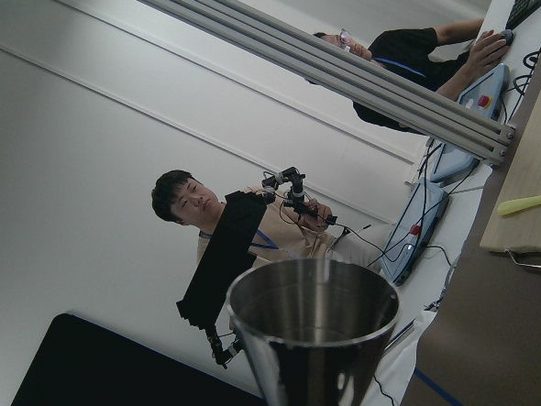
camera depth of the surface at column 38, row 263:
2.52 m.
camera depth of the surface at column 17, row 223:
2.54 m.
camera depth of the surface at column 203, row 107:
2.67 m.
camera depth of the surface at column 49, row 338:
2.44 m.
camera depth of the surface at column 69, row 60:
2.65 m.
